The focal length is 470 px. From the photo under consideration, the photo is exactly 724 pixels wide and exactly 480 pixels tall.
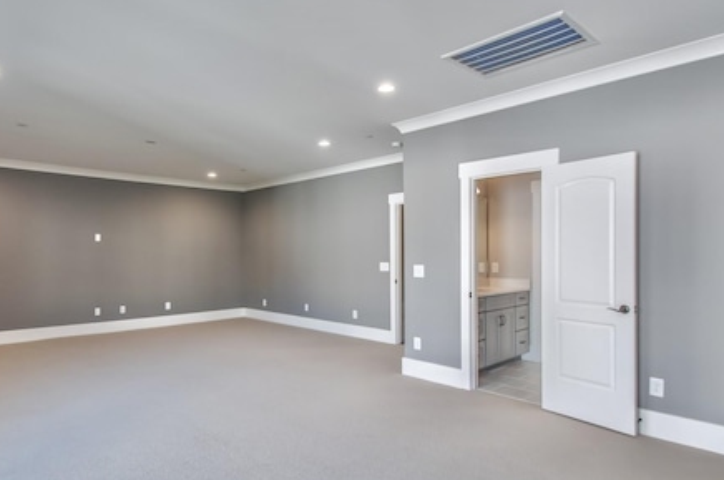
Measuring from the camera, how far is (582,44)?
342cm

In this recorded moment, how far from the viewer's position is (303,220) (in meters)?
8.25

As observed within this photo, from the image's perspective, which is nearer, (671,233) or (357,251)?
(671,233)

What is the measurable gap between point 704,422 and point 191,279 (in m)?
7.58

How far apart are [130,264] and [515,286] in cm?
617

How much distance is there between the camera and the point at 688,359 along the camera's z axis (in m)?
3.60

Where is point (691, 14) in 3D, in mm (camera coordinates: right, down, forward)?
(1920, -1335, 3110)

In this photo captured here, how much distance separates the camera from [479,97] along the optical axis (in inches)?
174

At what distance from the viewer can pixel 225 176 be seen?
27.1ft

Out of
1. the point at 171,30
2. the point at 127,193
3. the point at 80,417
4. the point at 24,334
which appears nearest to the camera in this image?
the point at 171,30

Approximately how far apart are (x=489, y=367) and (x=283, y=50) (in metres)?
4.20

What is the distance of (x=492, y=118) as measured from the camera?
15.1ft

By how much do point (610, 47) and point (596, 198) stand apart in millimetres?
1085

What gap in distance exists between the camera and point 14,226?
646 cm

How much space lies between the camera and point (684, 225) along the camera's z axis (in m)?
3.64

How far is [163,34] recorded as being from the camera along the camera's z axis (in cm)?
291

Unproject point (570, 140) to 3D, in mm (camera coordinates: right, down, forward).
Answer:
(1676, -814, 4147)

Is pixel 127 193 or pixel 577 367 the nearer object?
pixel 577 367

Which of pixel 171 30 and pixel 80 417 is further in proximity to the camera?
pixel 80 417

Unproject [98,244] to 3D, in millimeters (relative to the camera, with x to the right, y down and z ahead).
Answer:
(-4466, 84, 7369)

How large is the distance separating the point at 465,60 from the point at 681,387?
280 cm

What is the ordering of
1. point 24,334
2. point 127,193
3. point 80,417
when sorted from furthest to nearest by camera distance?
1. point 127,193
2. point 24,334
3. point 80,417

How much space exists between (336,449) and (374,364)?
2472mm
